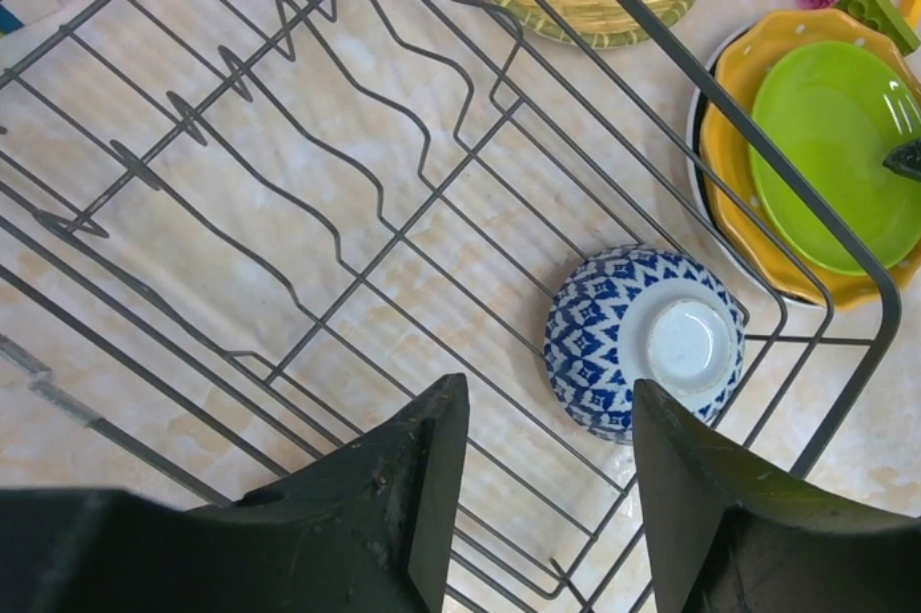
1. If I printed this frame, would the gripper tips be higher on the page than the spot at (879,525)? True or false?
True.
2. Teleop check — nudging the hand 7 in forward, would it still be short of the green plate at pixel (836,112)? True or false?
true
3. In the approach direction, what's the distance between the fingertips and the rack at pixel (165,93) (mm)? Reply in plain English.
Only counting the approach direction, the rack at pixel (165,93) is forward of the fingertip plane by 187 mm.
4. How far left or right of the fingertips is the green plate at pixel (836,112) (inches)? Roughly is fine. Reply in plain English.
In the left-right direction, the green plate at pixel (836,112) is displaced from the claw by 8 in right.
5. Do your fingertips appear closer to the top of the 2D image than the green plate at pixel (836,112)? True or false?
False.
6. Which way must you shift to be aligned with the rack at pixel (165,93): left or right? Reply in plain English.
Relative to my fingers, the rack at pixel (165,93) is on my left.
